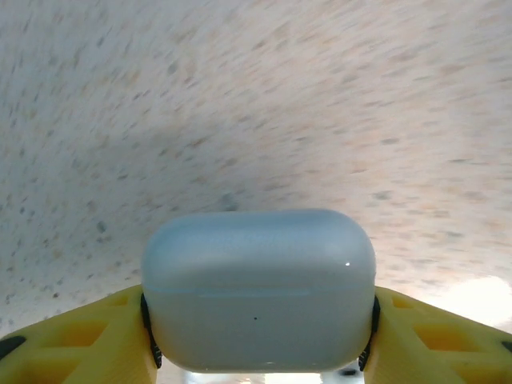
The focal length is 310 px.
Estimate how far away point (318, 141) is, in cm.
14.9
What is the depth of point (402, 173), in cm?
14.7
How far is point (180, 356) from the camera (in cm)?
7.7
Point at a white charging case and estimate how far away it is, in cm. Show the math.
Pixel: (251, 291)
Endpoints: (144, 292), (374, 290)
Size in the image = √((374 − 144)² + (292 − 290)²) = 230 px
Actual size ≈ 5.6 cm
Distance from the camera = focal length × actual size ÷ size in the image = 310 × 5.6 ÷ 230 = 7.5 cm
